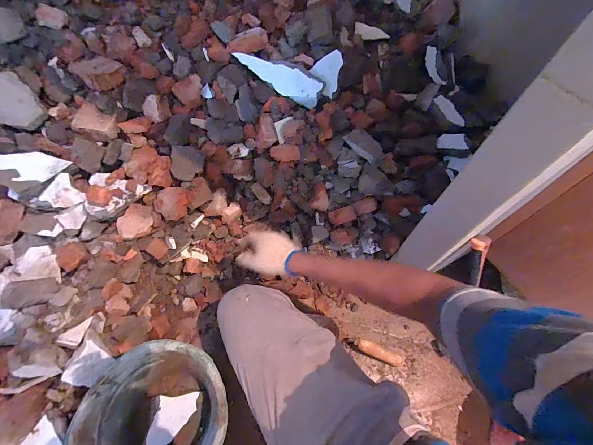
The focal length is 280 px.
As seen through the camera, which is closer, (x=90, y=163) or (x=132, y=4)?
(x=90, y=163)

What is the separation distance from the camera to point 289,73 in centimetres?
75.3

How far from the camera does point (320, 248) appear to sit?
2.515 ft

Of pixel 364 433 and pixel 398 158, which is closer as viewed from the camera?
pixel 364 433

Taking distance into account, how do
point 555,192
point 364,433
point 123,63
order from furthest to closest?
point 123,63 > point 555,192 > point 364,433

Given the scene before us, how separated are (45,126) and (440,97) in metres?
1.039

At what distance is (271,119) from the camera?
0.757 meters

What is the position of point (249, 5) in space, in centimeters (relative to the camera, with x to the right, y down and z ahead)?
(-13.3, -61.7, 78.4)

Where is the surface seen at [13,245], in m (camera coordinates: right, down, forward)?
(-0.646, 0.052, 0.631)

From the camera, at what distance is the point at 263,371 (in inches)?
18.85

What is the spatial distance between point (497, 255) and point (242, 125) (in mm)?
730

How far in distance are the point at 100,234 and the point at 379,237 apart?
0.724 meters

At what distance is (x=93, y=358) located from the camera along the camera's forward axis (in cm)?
59.5

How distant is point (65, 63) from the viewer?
27.36 inches

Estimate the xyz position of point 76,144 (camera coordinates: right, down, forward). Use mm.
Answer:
(-522, -185, 654)

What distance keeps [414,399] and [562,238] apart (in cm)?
49.7

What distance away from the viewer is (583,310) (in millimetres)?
565

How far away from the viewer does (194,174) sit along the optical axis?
0.714 m

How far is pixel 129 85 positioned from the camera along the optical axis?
688 mm

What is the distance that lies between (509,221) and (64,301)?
3.305ft

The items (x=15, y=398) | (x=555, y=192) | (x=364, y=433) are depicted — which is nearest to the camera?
(x=364, y=433)

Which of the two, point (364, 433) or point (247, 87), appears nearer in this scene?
point (364, 433)

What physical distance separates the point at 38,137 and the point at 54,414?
607 mm
